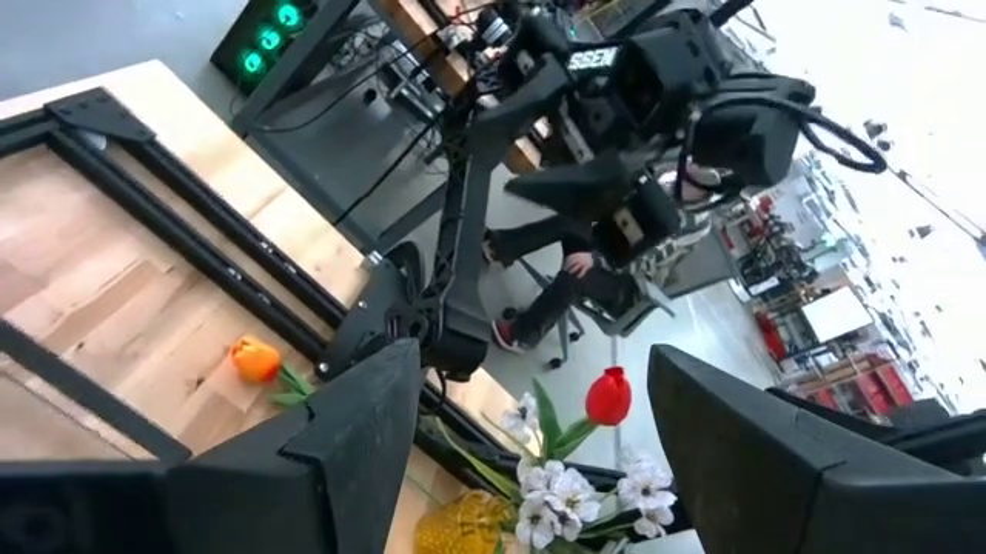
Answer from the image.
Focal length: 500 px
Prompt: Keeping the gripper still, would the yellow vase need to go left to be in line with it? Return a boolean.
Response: False

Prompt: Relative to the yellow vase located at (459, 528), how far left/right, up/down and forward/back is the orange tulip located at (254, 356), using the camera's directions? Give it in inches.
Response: 7.2 left, 7.0 up, 1.8 back

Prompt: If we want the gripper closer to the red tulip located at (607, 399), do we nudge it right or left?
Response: right

